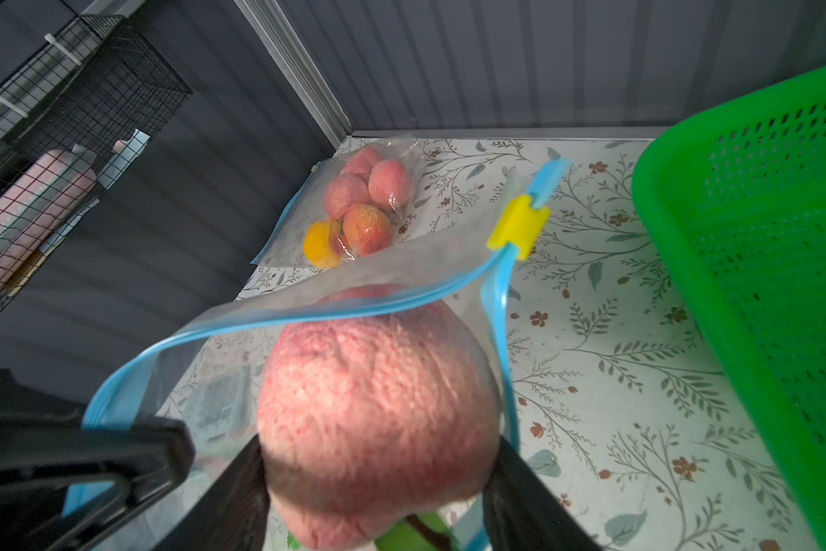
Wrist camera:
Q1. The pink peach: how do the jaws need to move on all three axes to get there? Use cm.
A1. left: 0.2 centimeters, up: 2.5 centimeters and back: 0.9 centimeters

